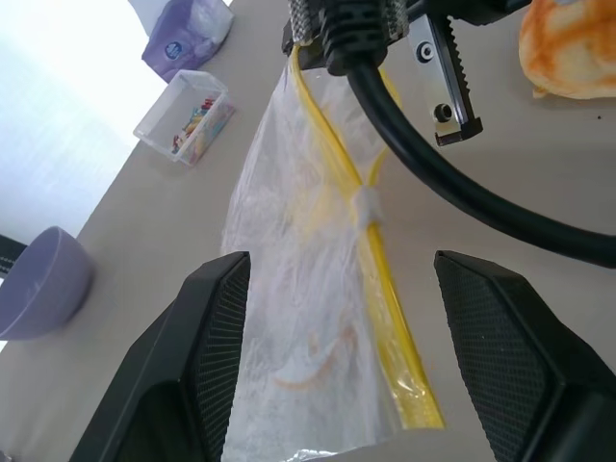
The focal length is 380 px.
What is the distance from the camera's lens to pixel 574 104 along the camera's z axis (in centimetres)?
19.3

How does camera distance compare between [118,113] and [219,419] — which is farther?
[118,113]

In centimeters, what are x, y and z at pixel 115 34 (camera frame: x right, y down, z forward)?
(-35.6, -37.6, 70.9)

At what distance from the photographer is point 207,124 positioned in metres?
0.425

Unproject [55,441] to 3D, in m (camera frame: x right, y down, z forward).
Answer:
(-0.219, 0.181, 0.332)

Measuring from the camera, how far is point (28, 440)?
361 millimetres

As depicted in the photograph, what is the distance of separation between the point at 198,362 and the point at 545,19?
239 millimetres

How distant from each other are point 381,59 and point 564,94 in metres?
0.152

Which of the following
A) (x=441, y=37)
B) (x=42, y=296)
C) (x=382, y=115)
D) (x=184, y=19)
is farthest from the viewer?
(x=184, y=19)

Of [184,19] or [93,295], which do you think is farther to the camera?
[184,19]

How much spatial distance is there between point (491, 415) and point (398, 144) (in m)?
0.061

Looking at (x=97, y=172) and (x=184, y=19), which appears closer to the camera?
(x=184, y=19)

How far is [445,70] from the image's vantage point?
13.2cm

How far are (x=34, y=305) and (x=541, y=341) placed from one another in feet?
1.550

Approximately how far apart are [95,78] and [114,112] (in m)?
0.065

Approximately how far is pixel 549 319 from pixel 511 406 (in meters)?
0.017

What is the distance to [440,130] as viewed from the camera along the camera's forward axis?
0.461 ft

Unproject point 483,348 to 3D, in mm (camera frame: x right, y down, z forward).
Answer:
(36, 24, 78)

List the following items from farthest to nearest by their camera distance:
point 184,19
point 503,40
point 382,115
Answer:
point 184,19 > point 503,40 > point 382,115

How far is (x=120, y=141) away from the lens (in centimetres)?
76.6

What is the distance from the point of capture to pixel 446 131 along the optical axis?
139 mm

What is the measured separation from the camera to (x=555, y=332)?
0.208ft

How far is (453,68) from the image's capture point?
0.430ft
